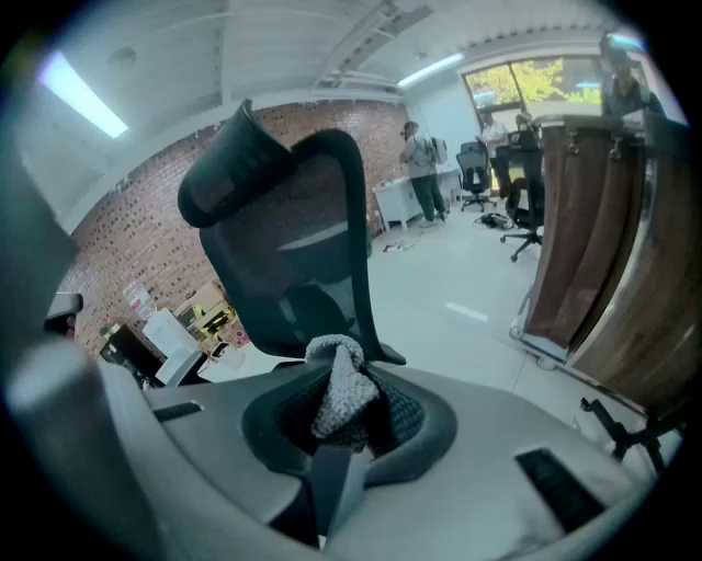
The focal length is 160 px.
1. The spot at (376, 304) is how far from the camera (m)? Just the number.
1.37
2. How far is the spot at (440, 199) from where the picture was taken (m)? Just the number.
2.26
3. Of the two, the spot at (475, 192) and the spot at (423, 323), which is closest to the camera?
spot at (423, 323)
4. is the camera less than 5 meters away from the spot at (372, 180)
Yes.
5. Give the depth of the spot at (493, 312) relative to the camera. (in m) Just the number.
0.86
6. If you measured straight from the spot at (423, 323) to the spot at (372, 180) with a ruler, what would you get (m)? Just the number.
2.41
